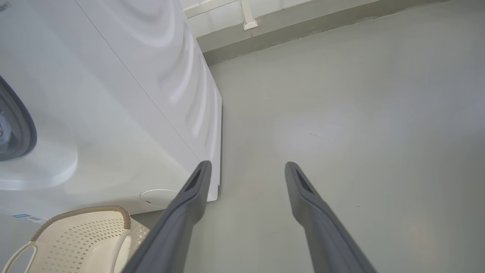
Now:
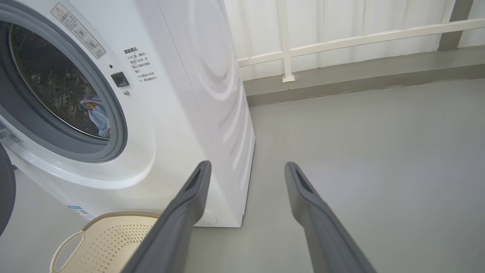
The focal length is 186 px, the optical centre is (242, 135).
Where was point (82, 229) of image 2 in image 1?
[31, 240]
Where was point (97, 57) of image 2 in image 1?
out of view
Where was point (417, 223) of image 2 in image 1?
[402, 158]
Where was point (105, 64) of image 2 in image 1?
out of view
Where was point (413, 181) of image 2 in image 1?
[394, 115]
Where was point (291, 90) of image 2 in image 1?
[255, 37]
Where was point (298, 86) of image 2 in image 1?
[262, 31]
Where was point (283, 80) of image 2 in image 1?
[244, 27]
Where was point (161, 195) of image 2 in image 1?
[109, 183]
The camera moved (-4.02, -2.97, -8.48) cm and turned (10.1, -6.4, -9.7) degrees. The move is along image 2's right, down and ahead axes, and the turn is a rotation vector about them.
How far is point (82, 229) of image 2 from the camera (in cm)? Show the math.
Same point in image 1: (31, 240)
Lens distortion: too large to triangulate
Estimated depth ≈ 49.3 cm
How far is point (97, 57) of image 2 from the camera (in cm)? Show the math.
Same point in image 1: out of view, so can't triangulate
Estimated depth ≈ 28.0 cm
